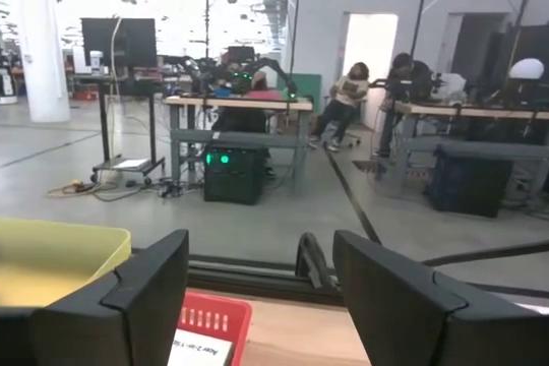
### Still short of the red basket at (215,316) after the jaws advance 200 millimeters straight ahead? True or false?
false

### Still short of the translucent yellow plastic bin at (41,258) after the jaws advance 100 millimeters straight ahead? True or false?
true

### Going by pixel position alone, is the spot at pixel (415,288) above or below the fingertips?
below

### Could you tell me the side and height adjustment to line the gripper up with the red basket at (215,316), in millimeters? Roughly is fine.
left: 24, down: 140

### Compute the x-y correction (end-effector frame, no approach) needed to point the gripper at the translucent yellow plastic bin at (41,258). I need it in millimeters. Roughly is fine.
left: 226, down: 153

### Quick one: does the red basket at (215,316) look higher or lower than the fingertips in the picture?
lower

